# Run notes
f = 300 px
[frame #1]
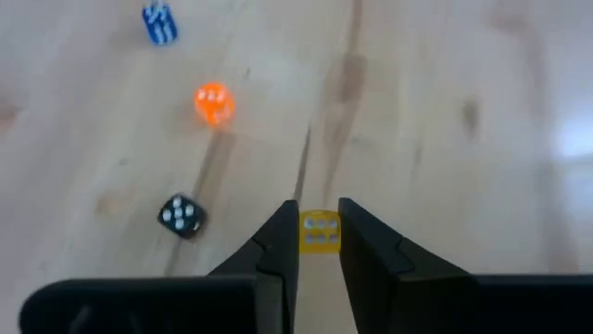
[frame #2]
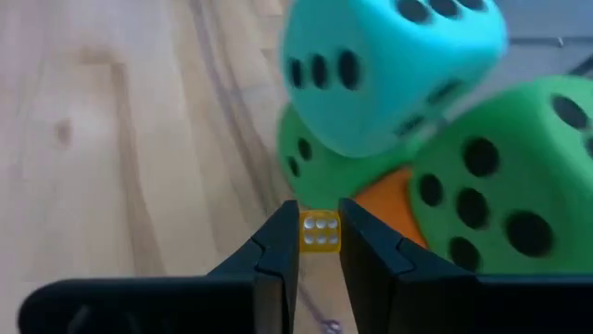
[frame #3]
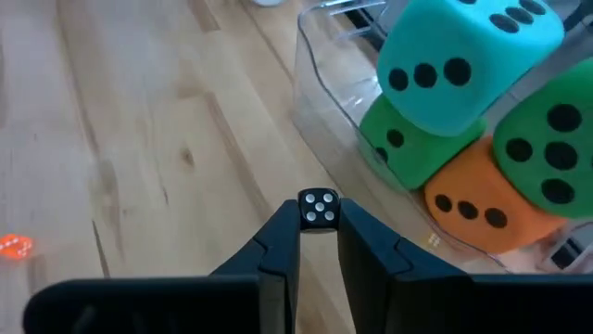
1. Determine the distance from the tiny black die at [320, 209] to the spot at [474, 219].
distance from the tiny black die at [320, 209] to the spot at [474, 219] is roughly 19.7 cm
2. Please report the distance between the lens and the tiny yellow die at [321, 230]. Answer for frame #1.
The range from the camera to the tiny yellow die at [321, 230] is 10.4 cm.
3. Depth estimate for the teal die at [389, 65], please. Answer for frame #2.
Along the camera's viewing axis, the teal die at [389, 65] is 11.5 cm out.
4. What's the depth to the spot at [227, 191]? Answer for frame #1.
From where the picture was taken, the spot at [227, 191] is about 13.4 cm away.
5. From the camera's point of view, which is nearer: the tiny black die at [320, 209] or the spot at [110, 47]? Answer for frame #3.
Looking at the tiny black die at [320, 209] and the spot at [110, 47], the camera sits closer to the tiny black die at [320, 209].
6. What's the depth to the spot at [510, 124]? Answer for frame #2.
The spot at [510, 124] appears at a camera distance of 11.3 cm.
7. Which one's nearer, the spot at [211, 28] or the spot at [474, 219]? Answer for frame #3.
Of the spot at [211, 28] and the spot at [474, 219], the one in front from the camera's view is the spot at [474, 219].
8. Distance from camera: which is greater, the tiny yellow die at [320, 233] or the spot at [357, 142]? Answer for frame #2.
Comparing the tiny yellow die at [320, 233] with the spot at [357, 142], the object at greater depth is the spot at [357, 142].
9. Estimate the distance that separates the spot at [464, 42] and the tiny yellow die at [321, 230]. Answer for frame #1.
As the crow flies, the spot at [464, 42] to the tiny yellow die at [321, 230] is 15.6 cm.
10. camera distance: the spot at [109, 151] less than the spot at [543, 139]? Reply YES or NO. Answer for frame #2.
NO
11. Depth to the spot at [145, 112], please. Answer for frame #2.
Relative to the camera, the spot at [145, 112] sits at a depth of 25.3 cm.
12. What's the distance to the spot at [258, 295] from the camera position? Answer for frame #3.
The depth at the spot at [258, 295] is 3.5 cm.
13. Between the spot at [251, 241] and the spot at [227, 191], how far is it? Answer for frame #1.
From the spot at [227, 191] to the spot at [251, 241] it is 6.3 cm.
